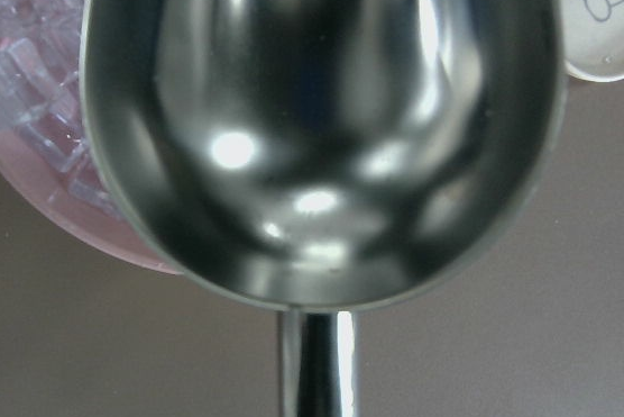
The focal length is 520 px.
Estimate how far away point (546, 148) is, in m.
0.127
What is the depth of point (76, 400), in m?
0.283
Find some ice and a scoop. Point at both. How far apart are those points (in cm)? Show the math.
Ice: pixel (11, 88), depth ~ 19.1 cm
Scoop: pixel (323, 97), depth ~ 11.8 cm
Gap across the image ~ 10.8 cm
Depth gap = 19.1 - 11.8 = 7.3 cm
Total distance = sqrt(gap across the image**2 + depth gap**2) = sqrt(10.8**2 + 7.3**2) = 13.0 cm
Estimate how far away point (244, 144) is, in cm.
11.7
